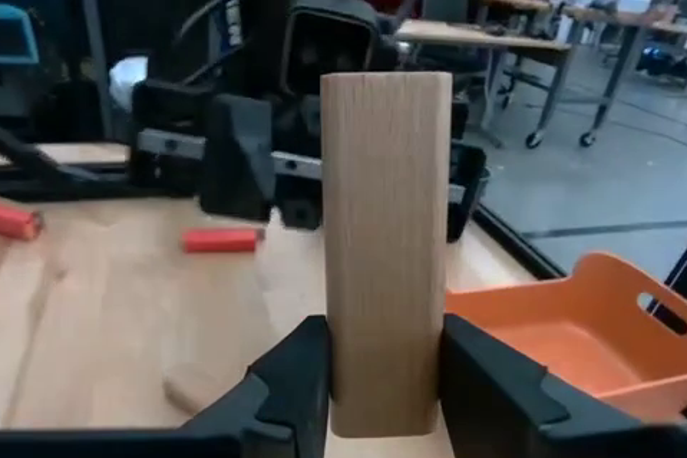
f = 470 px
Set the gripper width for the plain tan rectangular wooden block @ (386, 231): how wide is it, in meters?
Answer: 0.024 meters
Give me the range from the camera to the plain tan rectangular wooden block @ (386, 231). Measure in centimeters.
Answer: 9.3 centimeters
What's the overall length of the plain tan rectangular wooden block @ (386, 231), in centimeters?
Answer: 7.5 centimeters
